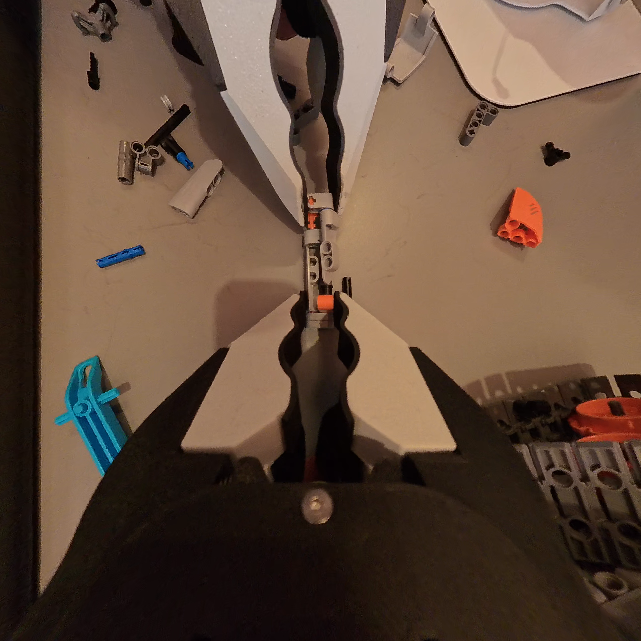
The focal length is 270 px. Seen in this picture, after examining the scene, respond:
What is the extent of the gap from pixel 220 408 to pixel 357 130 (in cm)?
12.7

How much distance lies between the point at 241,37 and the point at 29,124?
0.154 m

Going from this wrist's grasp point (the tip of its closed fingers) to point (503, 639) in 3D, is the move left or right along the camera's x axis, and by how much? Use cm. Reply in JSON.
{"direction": "right", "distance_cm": 2.4}

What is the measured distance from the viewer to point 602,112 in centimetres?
19.9

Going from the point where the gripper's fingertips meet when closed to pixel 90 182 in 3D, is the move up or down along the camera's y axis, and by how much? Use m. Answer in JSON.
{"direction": "up", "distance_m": 0.066}

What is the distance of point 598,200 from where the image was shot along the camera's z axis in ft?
0.609

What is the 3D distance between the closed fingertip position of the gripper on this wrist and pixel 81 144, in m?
0.171

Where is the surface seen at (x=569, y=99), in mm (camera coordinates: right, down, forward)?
(184, -163, 199)

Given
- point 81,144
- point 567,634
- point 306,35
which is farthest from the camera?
point 81,144

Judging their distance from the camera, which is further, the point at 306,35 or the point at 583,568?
the point at 306,35

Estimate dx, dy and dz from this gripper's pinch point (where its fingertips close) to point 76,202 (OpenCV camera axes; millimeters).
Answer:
(-141, -53, 3)

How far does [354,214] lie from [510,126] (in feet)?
0.444

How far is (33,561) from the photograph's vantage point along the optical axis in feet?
0.408

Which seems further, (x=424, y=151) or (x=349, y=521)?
(x=424, y=151)

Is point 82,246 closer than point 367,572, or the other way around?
point 367,572

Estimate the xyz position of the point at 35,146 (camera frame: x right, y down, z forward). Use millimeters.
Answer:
(-165, -101, 156)

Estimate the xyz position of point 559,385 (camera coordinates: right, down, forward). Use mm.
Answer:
(140, 38, 157)

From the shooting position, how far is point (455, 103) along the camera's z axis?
19.0 centimetres

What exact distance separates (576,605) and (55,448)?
0.639ft

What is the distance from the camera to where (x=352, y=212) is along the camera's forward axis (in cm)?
17.0

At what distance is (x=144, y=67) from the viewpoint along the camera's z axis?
0.175 metres

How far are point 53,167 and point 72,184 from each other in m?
0.015

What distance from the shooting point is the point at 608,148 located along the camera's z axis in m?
0.194

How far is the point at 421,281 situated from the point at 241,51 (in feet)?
0.441

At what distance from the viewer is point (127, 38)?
177 millimetres

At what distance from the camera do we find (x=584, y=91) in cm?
20.1

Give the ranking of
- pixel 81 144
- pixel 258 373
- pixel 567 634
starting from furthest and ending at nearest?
pixel 81 144 > pixel 258 373 > pixel 567 634
